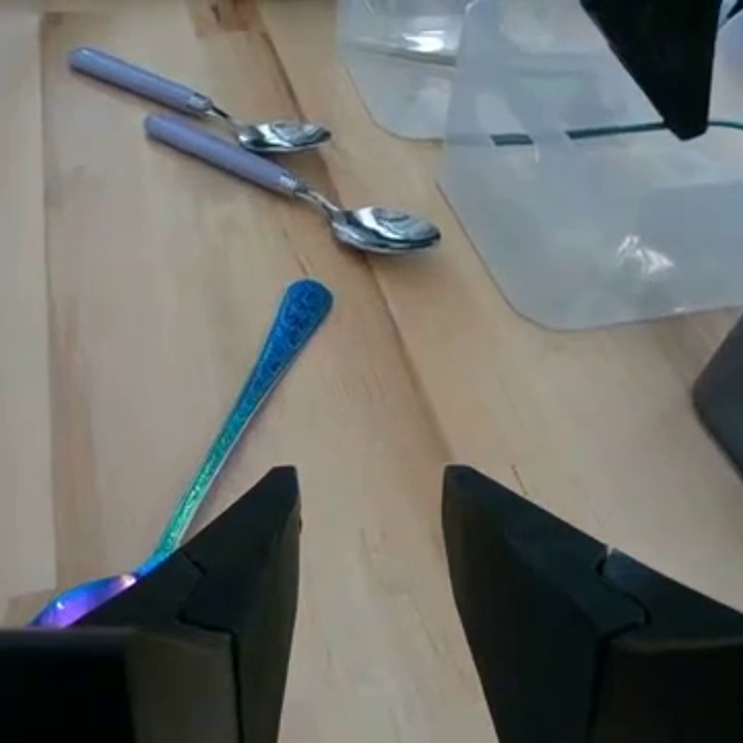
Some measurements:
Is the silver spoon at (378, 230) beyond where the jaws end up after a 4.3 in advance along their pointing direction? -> yes
